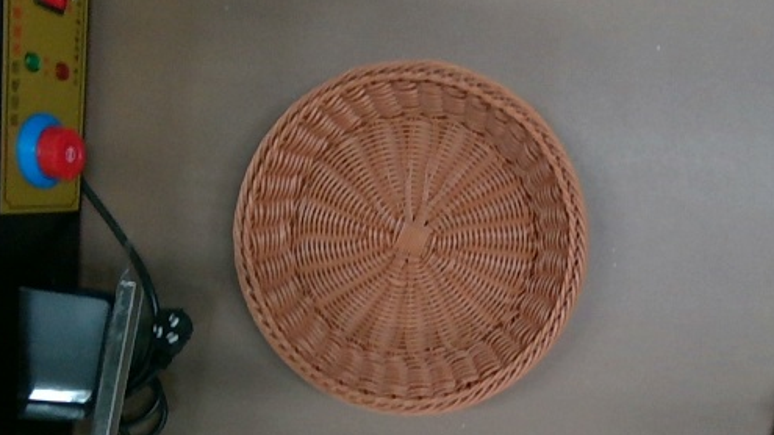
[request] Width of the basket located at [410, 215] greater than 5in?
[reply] Yes.
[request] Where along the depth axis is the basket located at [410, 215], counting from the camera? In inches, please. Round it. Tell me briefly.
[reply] Approximately 21in.
